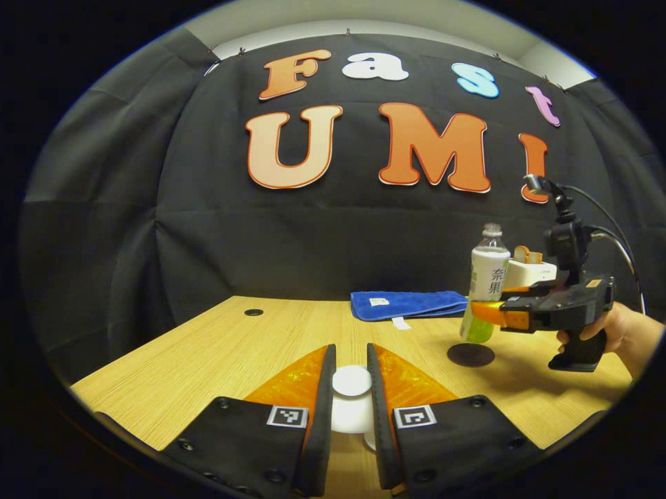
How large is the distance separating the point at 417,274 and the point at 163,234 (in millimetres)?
857

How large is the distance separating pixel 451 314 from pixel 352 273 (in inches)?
12.93

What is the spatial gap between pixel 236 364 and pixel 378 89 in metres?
0.941

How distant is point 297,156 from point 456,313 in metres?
0.694

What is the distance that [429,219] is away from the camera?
0.610 meters

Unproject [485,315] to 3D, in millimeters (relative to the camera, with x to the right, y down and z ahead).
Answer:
(200, 100, 232)

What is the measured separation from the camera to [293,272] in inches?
27.46

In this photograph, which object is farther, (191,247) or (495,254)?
(191,247)

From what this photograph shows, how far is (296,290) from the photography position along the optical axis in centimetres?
71.1

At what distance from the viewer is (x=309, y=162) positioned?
2.041 feet

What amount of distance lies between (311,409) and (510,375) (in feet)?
1.189

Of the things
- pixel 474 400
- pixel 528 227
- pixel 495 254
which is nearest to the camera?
pixel 474 400

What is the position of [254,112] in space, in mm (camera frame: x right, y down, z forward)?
(-281, -536, 596)

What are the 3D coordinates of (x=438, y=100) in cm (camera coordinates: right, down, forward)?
(34.8, -58.5, 53.1)

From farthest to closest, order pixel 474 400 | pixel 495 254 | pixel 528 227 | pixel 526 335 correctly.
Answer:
pixel 528 227
pixel 526 335
pixel 495 254
pixel 474 400

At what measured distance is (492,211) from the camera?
54.9 cm

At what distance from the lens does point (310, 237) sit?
0.671m

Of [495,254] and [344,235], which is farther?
[344,235]

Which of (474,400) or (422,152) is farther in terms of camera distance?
(422,152)

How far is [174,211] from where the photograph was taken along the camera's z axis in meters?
0.601

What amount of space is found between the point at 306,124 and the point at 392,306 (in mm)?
673

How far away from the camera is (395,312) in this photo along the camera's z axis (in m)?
0.537

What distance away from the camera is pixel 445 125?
543mm
